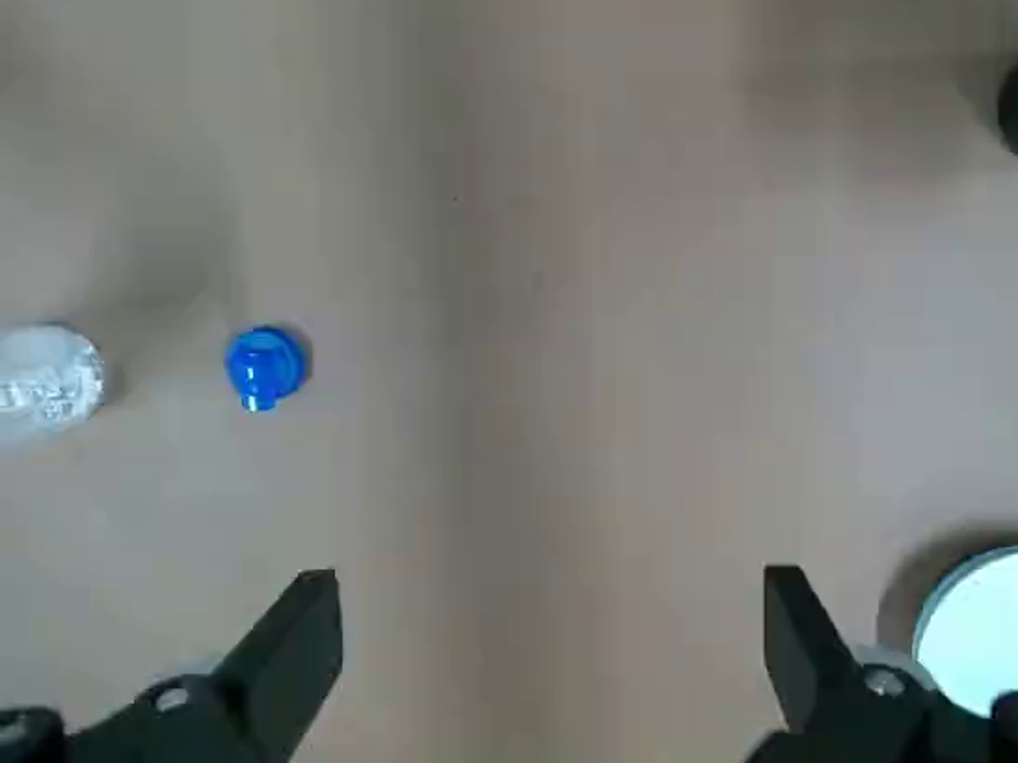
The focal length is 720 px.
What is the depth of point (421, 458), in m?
0.636
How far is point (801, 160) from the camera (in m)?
0.600
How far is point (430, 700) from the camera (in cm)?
67.0
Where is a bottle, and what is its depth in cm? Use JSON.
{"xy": [51, 371], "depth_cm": 56.6}
